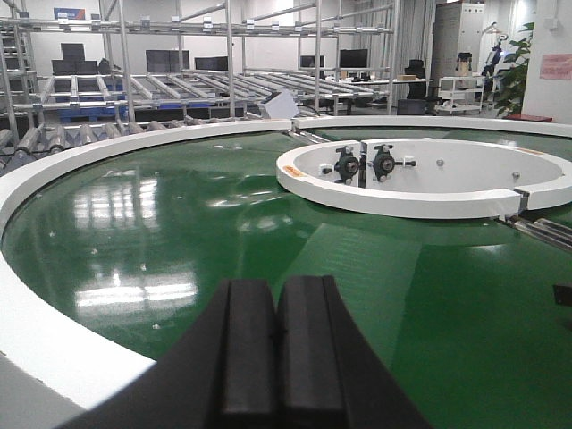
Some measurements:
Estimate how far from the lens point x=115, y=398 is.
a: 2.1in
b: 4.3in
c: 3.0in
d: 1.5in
c
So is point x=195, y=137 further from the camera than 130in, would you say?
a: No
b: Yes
a
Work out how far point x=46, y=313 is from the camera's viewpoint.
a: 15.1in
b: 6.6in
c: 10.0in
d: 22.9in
a
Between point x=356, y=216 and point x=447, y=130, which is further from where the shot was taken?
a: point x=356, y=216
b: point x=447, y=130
b
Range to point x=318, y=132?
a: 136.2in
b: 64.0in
b
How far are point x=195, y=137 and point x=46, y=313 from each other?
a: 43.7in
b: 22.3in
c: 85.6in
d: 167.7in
a
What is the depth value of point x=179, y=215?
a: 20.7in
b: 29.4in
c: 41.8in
b
